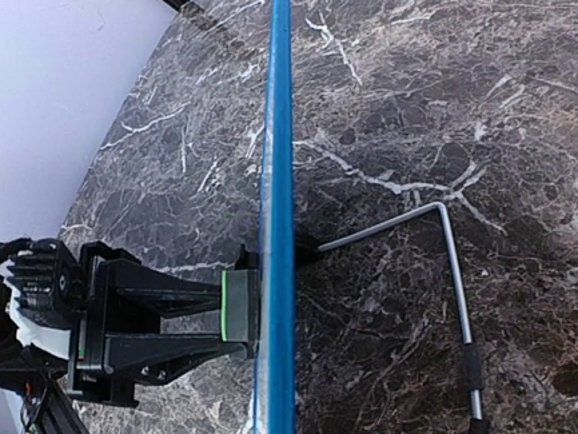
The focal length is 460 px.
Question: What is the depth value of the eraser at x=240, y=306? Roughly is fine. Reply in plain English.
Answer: 235 millimeters.

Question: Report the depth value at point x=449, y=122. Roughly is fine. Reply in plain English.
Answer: The camera is 311 millimeters from point x=449, y=122.

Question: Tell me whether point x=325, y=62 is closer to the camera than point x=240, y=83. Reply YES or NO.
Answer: YES

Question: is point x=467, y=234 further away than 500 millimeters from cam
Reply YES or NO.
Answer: NO

